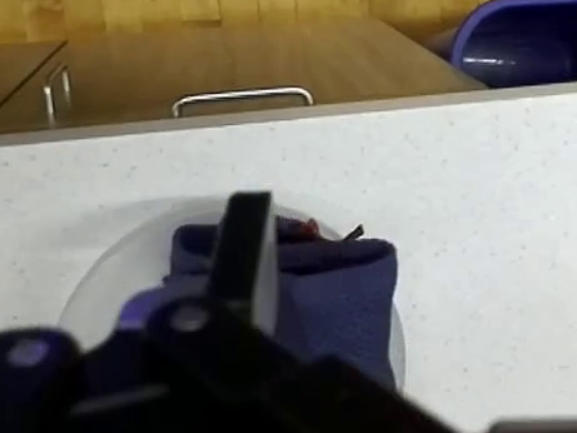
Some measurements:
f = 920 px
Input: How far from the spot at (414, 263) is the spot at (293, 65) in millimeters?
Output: 326 mm
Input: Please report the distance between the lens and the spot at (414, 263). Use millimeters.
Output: 616 mm
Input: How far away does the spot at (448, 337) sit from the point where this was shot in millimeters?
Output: 637 mm
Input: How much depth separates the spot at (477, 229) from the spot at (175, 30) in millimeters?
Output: 746 mm
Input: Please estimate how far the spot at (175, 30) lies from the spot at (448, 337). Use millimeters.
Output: 851 mm
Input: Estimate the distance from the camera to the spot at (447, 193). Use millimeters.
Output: 599 mm
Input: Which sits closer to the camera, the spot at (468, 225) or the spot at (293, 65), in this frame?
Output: The spot at (468, 225)
